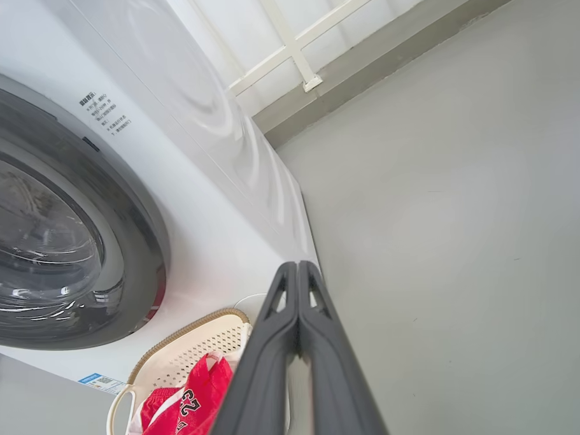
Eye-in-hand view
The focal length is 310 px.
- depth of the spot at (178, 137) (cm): 39
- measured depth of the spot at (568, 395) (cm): 34
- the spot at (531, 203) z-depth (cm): 52
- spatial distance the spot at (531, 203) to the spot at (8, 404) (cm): 175
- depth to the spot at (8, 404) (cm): 112
